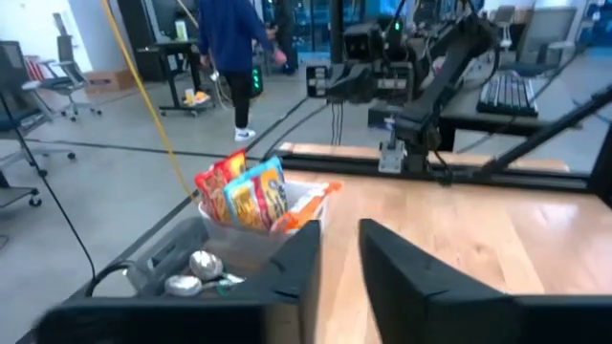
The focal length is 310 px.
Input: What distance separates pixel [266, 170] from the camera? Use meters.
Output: Around 0.508m
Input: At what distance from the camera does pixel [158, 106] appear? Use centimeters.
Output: Around 465.1cm
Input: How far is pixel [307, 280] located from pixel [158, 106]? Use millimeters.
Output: Around 5224mm
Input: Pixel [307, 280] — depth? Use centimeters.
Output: Around 6.6cm
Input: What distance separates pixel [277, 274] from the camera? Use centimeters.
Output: Around 6.6cm
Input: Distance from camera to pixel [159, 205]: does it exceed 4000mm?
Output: No
